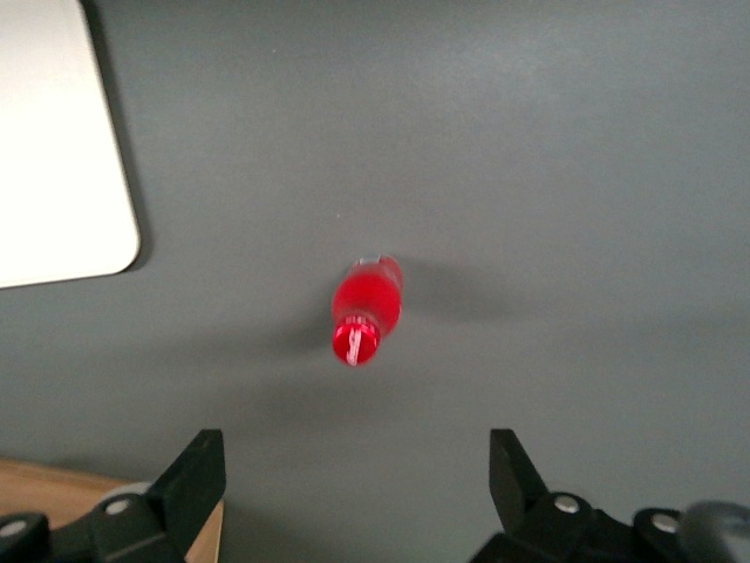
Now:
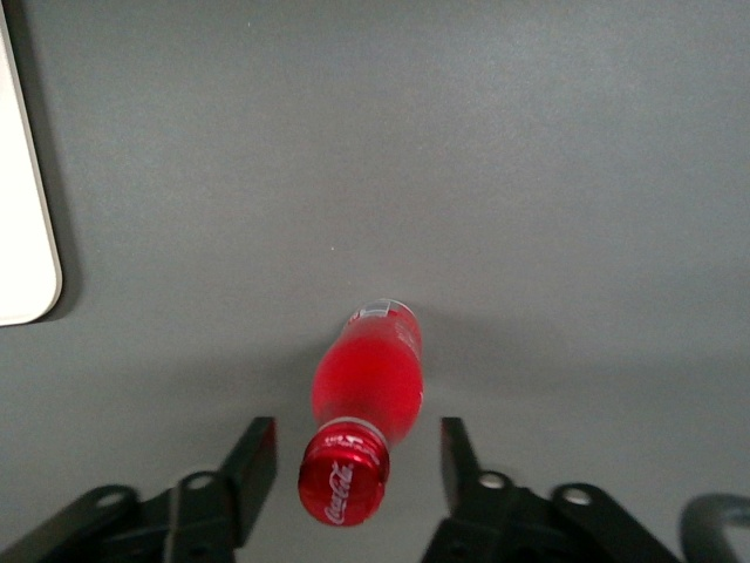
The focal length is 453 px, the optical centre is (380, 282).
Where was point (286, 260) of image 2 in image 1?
[304, 225]
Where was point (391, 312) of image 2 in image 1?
[381, 260]
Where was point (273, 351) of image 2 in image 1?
[296, 291]
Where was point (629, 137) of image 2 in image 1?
[551, 133]
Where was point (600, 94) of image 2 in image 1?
[530, 102]
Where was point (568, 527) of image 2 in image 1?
on the gripper
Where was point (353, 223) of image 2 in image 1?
[352, 197]
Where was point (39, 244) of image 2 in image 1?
[121, 215]
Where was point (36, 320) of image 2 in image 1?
[123, 271]
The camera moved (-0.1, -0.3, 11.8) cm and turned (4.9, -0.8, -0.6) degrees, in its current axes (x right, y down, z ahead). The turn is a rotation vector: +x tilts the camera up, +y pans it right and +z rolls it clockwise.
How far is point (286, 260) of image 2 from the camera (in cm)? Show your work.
Same point in image 1: (304, 225)
Lens distortion: small
With the camera's turn undone = (304, 225) rotated by (-4.9, 0.8, 0.6) degrees = (311, 263)
Parallax in x = 311 - 286 = 25 px
Pixels from centre = 311 - 380 = -69 px
Depth = (focal length · move right - pixels from centre · move ahead) / parallax = (453 · (-0.1) - (-69) · 11.8) / 25 = (-45.3 - (-814.2)) / 25 = 768.9 / 25 = 30.8 cm
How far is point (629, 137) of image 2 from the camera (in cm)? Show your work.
Same point in image 1: (551, 133)
Lens distortion: small
With the camera's turn undone = (551, 133) rotated by (-4.9, 0.8, 0.6) degrees = (555, 176)
Parallax in x = 555 - 629 = -74 px
Pixels from centre = 555 - 380 = 175 px
Depth = (focal length · move right - pixels from centre · move ahead) / parallax = (453 · (-0.1) - 175 · 11.8) / (-74) = (-45.3 - 2065) / (-74) = -2110.3 / (-74) = 28.5 cm
